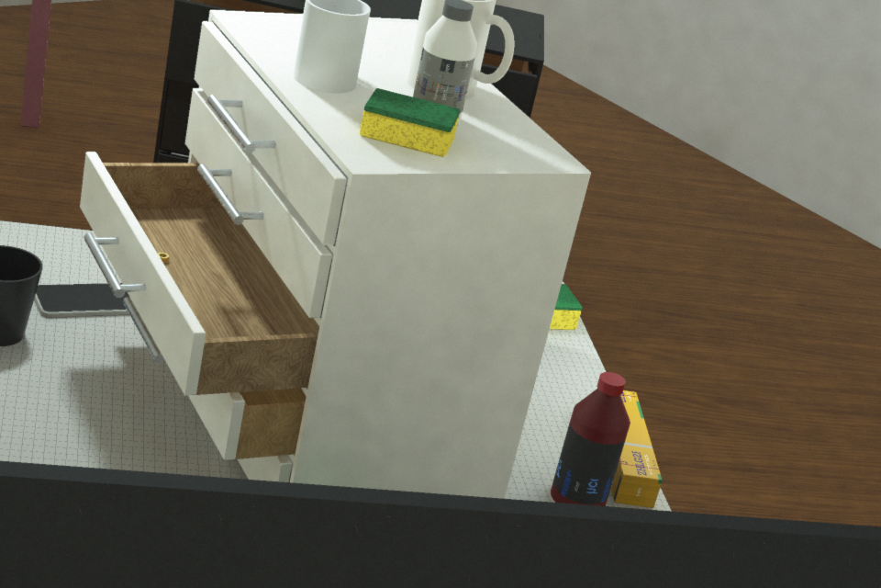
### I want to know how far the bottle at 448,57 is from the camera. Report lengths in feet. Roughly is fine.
The bottle at 448,57 appears at a camera distance of 5 feet.

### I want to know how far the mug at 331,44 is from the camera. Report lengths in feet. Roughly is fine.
The mug at 331,44 appears at a camera distance of 6 feet.

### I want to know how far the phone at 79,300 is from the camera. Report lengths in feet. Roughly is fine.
The phone at 79,300 appears at a camera distance of 7 feet.

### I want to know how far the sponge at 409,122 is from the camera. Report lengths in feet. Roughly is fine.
The sponge at 409,122 appears at a camera distance of 5 feet.

